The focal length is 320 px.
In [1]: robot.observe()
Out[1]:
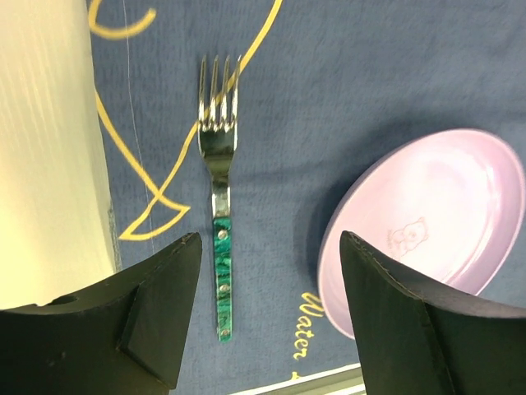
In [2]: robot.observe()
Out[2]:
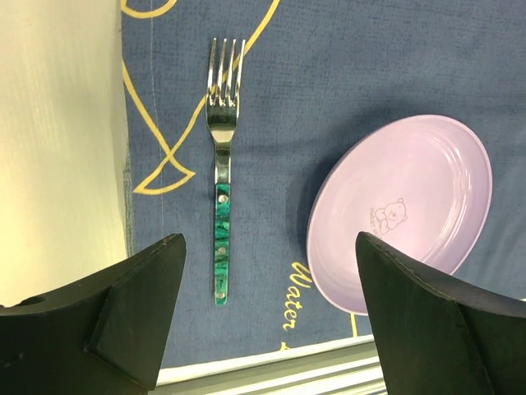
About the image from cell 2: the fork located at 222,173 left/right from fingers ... 1.4 inches left
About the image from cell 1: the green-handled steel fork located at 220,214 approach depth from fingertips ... 1.9 inches
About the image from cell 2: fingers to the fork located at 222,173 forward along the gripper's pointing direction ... 3.5 inches
